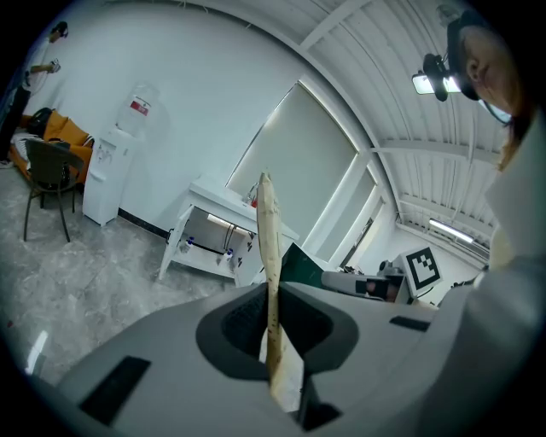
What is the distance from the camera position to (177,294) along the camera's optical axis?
76.7cm

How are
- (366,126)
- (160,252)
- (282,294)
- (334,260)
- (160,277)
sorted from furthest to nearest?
(334,260) → (366,126) → (160,252) → (160,277) → (282,294)

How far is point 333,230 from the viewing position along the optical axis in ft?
7.978

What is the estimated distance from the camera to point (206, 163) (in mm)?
1121

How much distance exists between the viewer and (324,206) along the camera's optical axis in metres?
2.145

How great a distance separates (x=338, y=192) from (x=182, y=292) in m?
2.506

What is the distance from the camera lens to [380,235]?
3.071m

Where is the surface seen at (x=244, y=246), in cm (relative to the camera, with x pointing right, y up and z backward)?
(-27.1, -25.0, -119.3)

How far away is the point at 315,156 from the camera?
5.659ft

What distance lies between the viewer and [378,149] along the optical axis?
1757 mm

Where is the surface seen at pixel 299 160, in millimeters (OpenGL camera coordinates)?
(353, 807, -1649)

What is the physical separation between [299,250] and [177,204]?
1418 millimetres

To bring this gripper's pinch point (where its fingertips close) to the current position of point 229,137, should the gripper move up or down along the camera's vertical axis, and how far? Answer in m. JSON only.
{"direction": "up", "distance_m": 0.873}

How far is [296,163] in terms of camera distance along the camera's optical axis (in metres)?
1.646

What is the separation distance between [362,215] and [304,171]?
191.9cm

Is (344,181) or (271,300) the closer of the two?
(271,300)

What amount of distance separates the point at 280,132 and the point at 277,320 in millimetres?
1758

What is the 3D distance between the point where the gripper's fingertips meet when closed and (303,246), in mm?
2216

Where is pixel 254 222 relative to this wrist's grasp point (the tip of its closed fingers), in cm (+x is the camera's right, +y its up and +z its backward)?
(-15.3, 3.5, -89.9)

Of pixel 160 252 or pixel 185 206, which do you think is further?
pixel 160 252

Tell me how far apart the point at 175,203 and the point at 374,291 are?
1.528 m

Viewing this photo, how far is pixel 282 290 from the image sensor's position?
9.2cm

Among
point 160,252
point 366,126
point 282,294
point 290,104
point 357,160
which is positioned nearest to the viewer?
point 282,294

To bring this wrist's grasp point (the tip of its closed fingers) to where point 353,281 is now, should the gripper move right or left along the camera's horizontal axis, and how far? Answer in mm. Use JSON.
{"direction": "right", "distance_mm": 122}

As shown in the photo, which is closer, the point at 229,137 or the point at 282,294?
the point at 282,294

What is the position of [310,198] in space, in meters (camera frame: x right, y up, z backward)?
(0.576, 0.335, -1.947)

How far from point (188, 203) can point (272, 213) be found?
0.870 m
